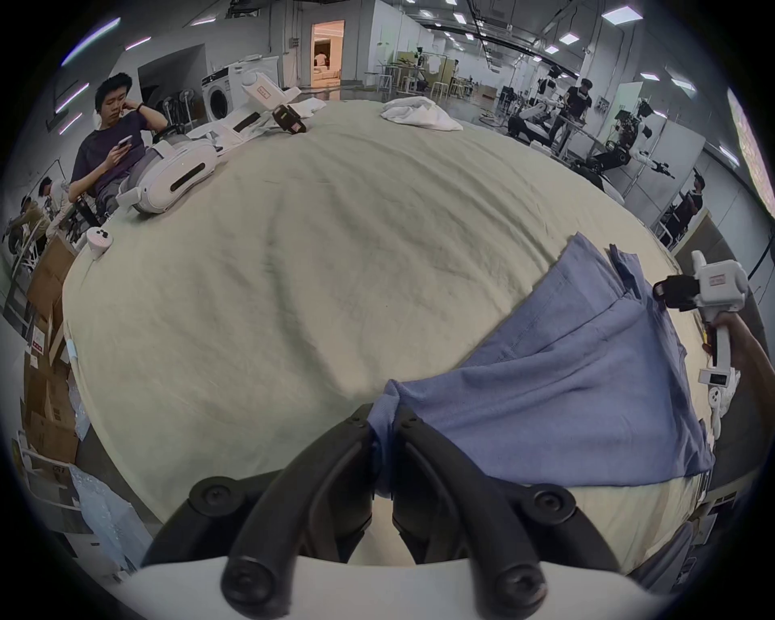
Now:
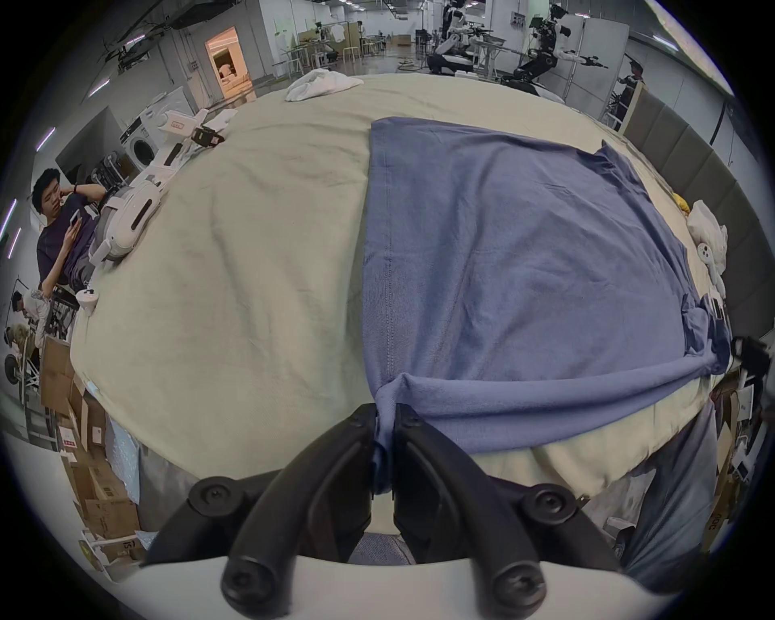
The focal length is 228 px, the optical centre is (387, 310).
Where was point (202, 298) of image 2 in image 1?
[234, 355]
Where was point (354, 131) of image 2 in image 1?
[463, 195]
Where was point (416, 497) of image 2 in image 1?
on the gripper
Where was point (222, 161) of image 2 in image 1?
[298, 156]
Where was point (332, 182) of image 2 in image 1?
[440, 263]
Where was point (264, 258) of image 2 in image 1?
[338, 344]
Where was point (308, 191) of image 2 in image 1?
[409, 262]
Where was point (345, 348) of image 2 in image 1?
hidden
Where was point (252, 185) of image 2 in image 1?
[333, 212]
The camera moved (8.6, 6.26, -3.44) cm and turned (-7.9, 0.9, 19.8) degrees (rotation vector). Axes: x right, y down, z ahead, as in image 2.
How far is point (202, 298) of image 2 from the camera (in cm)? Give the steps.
Match in image 1: (234, 355)
Lens distortion: too large to triangulate
Depth by eye ≈ 18.1 cm
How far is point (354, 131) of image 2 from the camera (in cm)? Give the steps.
Match in image 1: (463, 195)
Lens distortion: too large to triangulate
Depth by eye ≈ 28.7 cm
